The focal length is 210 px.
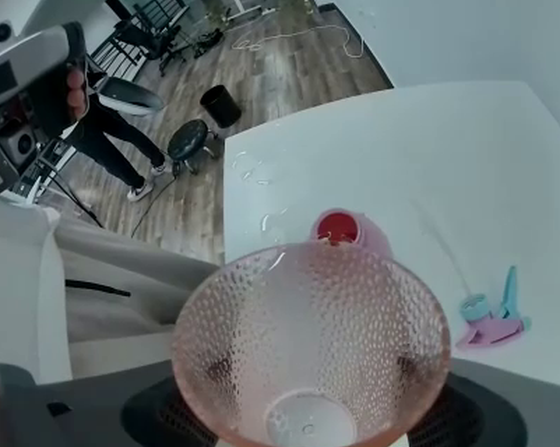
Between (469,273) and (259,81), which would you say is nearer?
(469,273)

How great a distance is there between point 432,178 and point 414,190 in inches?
1.34

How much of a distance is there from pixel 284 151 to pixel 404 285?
0.321 m

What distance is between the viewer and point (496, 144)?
21.7cm

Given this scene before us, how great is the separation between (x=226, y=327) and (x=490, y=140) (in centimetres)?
40.4

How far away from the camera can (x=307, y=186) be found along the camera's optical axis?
305 millimetres

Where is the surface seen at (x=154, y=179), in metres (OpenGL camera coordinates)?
(-1.161, 0.419, -1.879)

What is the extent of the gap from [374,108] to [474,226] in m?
0.243

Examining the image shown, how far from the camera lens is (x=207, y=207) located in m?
1.487

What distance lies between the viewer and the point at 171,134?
80.59 inches

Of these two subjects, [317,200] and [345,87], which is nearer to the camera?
[317,200]

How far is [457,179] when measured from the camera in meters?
0.226

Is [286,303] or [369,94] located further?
[369,94]

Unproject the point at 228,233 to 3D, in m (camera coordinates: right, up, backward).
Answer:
(-0.079, -0.015, -0.326)

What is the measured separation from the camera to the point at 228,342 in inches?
2.72

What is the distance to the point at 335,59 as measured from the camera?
1622 mm

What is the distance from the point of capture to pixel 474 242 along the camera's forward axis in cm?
19.2

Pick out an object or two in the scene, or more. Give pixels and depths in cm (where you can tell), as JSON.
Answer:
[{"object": "small pink container", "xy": [341, 232]}, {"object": "pink dimpled glass cup", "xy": [309, 335]}, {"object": "white table", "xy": [460, 162], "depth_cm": 23.2}]
